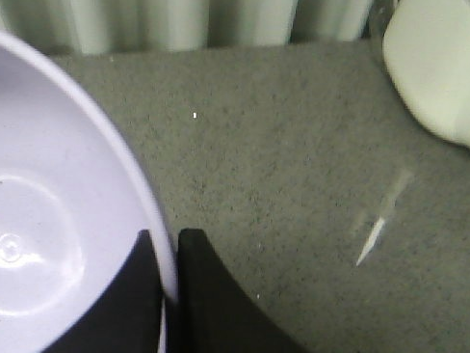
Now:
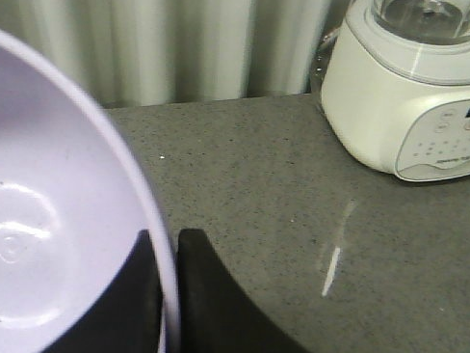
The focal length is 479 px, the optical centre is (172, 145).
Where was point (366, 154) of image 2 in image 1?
[437, 120]
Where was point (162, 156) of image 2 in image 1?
[194, 114]
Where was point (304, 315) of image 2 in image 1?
[360, 314]
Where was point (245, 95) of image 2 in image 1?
[290, 39]
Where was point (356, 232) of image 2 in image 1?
[421, 215]
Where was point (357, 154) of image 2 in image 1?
[425, 120]
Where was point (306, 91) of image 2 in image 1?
[364, 35]
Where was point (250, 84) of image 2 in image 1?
[297, 24]
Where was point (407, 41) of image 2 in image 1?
out of view
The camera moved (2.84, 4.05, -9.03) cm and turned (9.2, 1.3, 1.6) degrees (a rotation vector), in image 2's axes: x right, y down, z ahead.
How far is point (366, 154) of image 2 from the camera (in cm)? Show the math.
Same point in image 1: (437, 120)
Lens distortion: small
With the camera's turn undone = (437, 120) rotated by (-9.2, -1.3, -1.6) degrees = (424, 190)
Parallax in x = 424 − 366 = 58 px
Pixels from centre = 424 − 172 = 252 px
Depth = (focal length × move right − pixels from centre × move ahead) / parallax = (479 × 2.84 − 252 × (-9.03)) / 58 = (1360.36 − (-2275.56)) / 58 = 3635.92 / 58 = 62.7 cm
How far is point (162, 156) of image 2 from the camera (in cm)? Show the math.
Same point in image 1: (194, 114)
Lens distortion: small
With the camera's turn undone = (194, 114) rotated by (-9.2, -1.3, -1.6) degrees = (183, 191)
Parallax in y = 191 − 156 = 35 px
Pixels from centre = 191 − 145 = 46 px
Depth = (focal length × move down − pixels from centre × move ahead) / parallax = (479 × 4.05 − 46 × (-9.03)) / 35 = (1939.95 − (-415.38)) / 35 = 2355.33 / 35 = 67.3 cm
